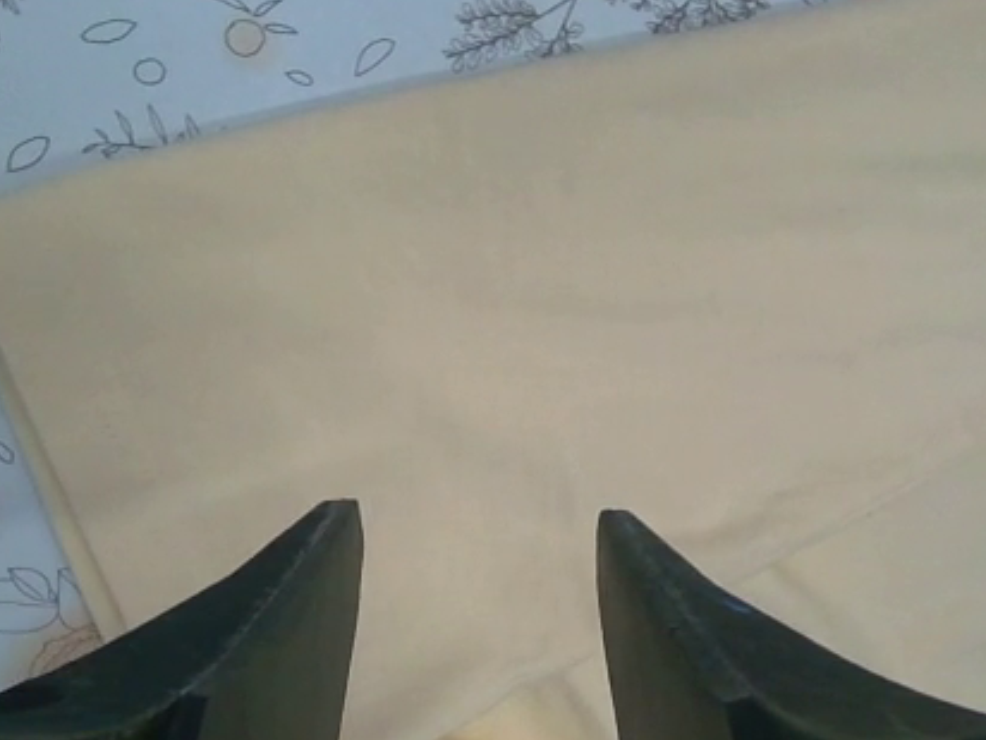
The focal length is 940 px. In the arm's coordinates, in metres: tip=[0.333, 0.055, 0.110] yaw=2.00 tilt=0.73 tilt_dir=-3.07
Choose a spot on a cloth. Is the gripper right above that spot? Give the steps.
Cloth: pixel (877, 295)
Spot straight below the gripper: (369, 412)
Offset right in the picture ~ 0.146 m
Offset up in the picture ~ 0.027 m
Picture right, in the arm's axes = (cos(yaw), sin(yaw)) = (cos(2.00), sin(2.00)) = (-0.416, 0.909)
Picture up, in the arm's axes = (-sin(yaw), cos(yaw)) = (-0.909, -0.416)
Move = offset right * picture right + offset up * picture up = 0.146 * (-0.416, 0.909) + 0.027 * (-0.909, -0.416) = (-0.085, 0.121) m
Target = tip + move = (0.333, 0.055) + (-0.085, 0.121) = (0.248, 0.176) m
Length of the move = sqrt((-0.085)**2 + 0.121**2) = 0.148 m
Lined up (within 0.02 m)? 0.148 >= 0.02, so no
